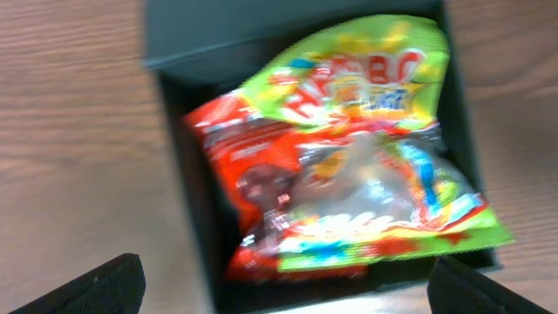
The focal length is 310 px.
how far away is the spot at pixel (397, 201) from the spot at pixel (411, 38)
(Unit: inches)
4.0
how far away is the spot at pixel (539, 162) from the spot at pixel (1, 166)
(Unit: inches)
19.4
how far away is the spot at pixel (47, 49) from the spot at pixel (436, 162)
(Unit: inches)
13.6
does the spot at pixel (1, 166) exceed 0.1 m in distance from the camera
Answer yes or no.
yes
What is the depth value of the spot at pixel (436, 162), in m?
0.192
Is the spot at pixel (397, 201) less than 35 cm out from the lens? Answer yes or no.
yes
